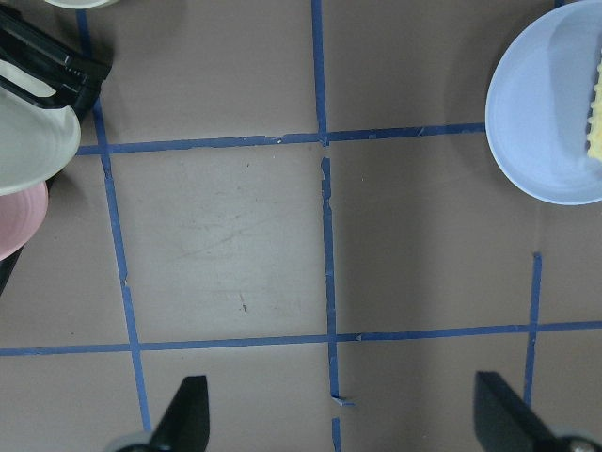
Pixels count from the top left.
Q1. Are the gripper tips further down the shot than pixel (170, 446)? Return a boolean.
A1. false

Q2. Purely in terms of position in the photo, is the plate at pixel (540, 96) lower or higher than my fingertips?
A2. higher

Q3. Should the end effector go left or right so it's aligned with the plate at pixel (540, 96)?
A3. right

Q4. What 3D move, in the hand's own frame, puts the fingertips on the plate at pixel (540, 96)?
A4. right: 0.233m, up: 0.160m, forward: 0.317m

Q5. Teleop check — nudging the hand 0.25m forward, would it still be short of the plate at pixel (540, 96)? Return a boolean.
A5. true

